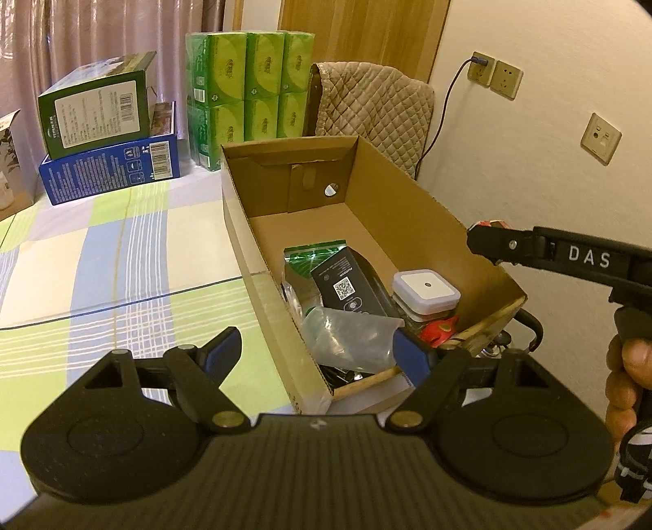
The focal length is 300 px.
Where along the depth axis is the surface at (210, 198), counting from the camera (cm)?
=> 48.6 cm, roughly.
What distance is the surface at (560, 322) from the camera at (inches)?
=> The depth is 23.5 in.
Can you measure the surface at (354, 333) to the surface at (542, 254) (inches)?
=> My estimate is 5.8 in.
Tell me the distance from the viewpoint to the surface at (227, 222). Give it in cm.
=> I'd say 40.2 cm.
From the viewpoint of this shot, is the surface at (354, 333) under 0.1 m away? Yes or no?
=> No.
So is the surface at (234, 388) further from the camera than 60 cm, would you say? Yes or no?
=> No.
